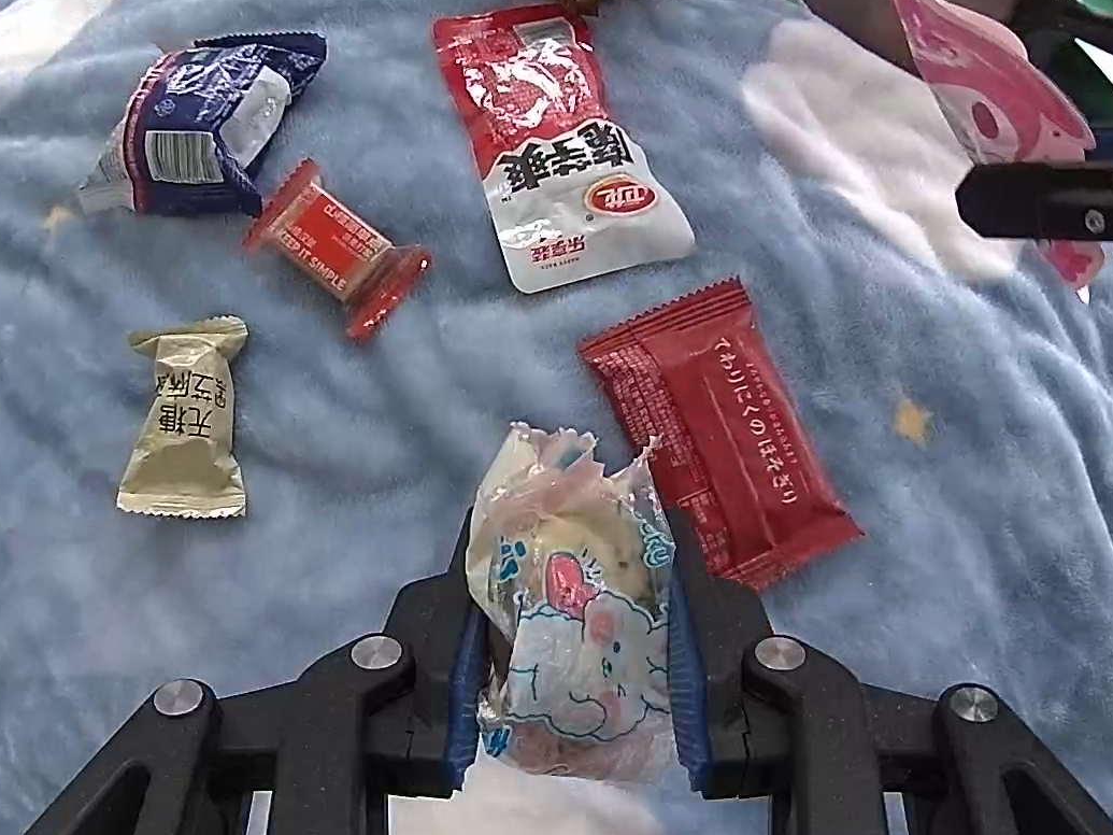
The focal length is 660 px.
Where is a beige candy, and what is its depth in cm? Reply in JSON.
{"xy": [181, 428], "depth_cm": 16.4}
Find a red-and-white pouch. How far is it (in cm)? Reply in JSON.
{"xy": [557, 149], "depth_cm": 22.0}
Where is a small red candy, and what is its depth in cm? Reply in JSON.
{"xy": [339, 245], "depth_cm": 19.7}
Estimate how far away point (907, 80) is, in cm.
26.6
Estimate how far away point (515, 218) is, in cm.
21.2
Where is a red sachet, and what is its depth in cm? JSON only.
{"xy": [719, 428], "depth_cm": 18.5}
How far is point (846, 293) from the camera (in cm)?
21.3
